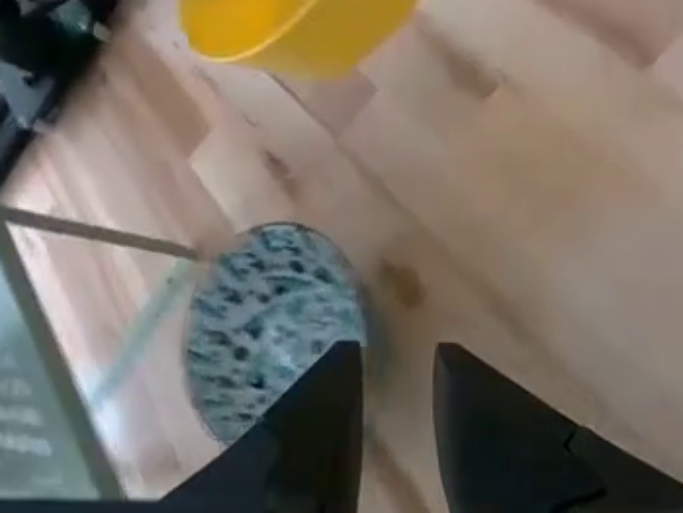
From the table at x=580, y=202 to point x=132, y=20 it is forty-six centimetres.
The front-to-back separation from the table at x=580, y=202 back to point x=413, y=153 is six centimetres.
Point x=104, y=337 sits fifty-one centimetres from the camera.
The actual distance between point x=202, y=273 and point x=75, y=57 is close to twenty-nine centimetres.
From the look of it, point x=132, y=20 is fifty-nine centimetres from the camera.
Point x=75, y=57 has a depth from the camera of sixty-one centimetres.
